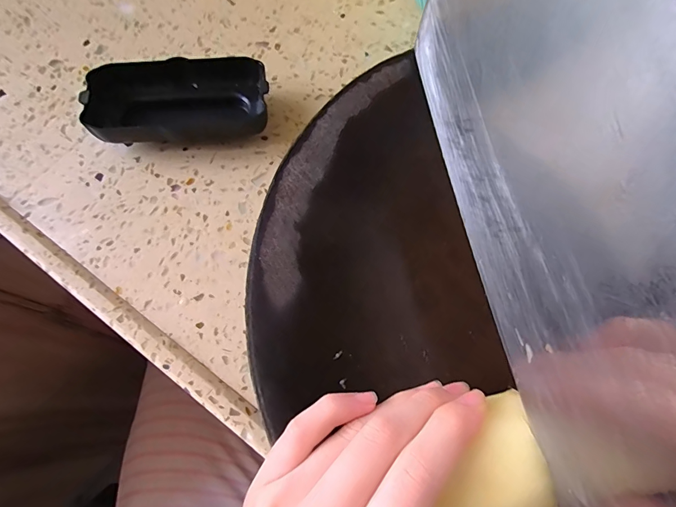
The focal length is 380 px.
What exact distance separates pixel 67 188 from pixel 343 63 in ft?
0.681

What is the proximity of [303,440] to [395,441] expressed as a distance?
0.036m

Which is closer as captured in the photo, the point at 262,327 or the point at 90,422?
the point at 262,327

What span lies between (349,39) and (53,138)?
8.71 inches

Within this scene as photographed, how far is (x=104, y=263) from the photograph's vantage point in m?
0.227

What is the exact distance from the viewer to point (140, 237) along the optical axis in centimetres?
23.4

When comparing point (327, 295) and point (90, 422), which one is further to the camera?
point (90, 422)

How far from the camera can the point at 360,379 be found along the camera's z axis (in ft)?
0.532

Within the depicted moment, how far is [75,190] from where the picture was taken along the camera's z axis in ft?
0.804

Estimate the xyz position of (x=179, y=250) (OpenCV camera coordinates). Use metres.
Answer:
(-0.097, -0.002, 0.232)

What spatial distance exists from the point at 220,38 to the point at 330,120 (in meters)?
0.149

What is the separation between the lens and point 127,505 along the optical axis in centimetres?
41.7

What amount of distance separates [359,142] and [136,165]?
151mm

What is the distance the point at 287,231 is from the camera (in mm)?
188

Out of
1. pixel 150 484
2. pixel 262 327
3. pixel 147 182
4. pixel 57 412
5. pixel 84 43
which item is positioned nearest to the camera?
pixel 262 327

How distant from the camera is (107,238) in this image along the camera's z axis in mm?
233

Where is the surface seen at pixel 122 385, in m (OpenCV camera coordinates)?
(-0.367, 0.226, 0.634)

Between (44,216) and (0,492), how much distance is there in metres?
0.572

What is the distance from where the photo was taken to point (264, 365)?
0.164 meters

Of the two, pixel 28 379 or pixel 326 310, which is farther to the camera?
pixel 28 379

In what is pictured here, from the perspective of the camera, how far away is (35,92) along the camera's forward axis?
273 mm

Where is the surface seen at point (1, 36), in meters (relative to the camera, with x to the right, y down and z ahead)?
(-0.256, -0.164, 0.297)

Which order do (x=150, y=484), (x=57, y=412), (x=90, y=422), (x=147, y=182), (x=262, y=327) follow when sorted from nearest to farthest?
(x=262, y=327)
(x=147, y=182)
(x=150, y=484)
(x=57, y=412)
(x=90, y=422)
